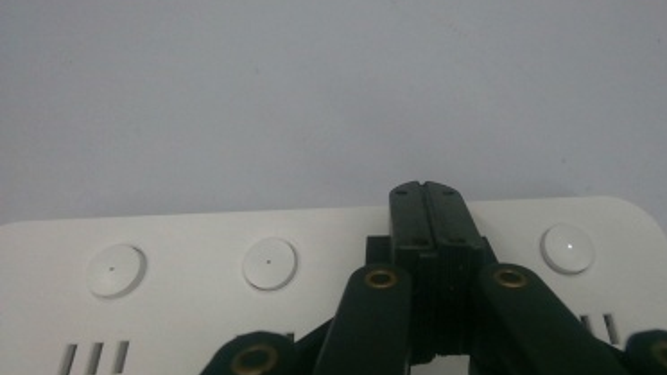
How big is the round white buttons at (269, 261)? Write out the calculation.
Real size ≈ 1.4 cm
Opposite edges: (269, 239), (269, 289)
Size in pixels = 289 - 239 = 50 px
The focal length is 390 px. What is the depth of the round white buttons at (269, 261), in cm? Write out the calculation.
Distance = focal length · real size / size in pixels = 390 · 1.4 / 50 = 10.9 cm
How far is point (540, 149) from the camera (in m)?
0.163
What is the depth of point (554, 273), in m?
0.107
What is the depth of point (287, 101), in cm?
17.1
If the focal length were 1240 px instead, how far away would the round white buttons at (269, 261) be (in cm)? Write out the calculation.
Distance = focal length · real size / size in pixels = 1240 · 1.4 / 50 = 34.7 cm
